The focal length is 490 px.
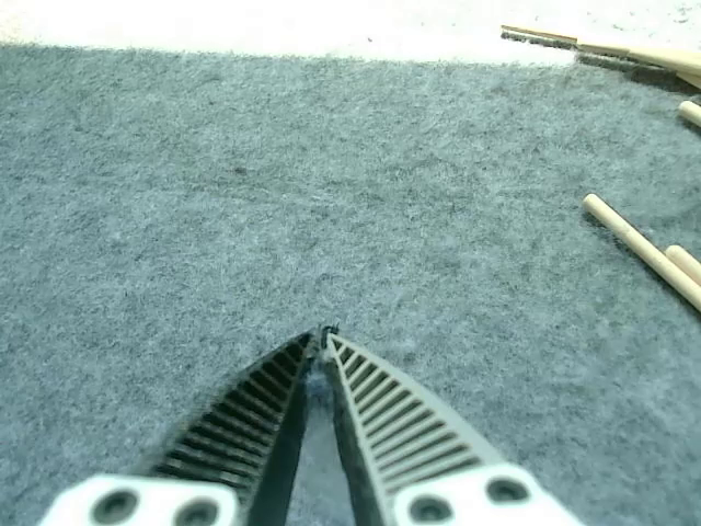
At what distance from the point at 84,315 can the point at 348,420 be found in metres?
0.152

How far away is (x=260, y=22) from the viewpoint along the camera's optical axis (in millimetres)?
270

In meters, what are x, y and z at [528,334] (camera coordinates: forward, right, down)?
(0.169, 0.061, 0.024)

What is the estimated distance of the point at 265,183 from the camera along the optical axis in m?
0.219

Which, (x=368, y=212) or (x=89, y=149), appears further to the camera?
(x=89, y=149)

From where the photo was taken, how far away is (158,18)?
0.290 m

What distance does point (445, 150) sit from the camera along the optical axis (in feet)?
0.684

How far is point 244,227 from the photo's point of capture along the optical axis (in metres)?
0.211

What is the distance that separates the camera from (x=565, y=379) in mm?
160

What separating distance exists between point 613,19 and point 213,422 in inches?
9.45

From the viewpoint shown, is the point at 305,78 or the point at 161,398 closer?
the point at 161,398

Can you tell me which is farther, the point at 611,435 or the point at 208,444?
the point at 611,435

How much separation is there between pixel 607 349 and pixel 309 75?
0.180 m

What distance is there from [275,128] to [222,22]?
3.56 inches

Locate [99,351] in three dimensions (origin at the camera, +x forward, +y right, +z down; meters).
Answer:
(0.197, -0.100, 0.035)

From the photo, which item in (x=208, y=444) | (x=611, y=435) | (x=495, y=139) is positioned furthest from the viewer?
(x=495, y=139)

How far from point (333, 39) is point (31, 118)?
0.170 meters

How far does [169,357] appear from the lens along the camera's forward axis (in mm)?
191

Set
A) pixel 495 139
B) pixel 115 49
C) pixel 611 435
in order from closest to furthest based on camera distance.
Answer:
pixel 611 435 → pixel 495 139 → pixel 115 49

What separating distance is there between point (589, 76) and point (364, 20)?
0.373 feet

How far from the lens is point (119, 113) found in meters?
0.259

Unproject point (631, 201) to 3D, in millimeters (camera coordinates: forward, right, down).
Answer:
(183, 104, -23)

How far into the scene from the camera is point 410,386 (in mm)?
107
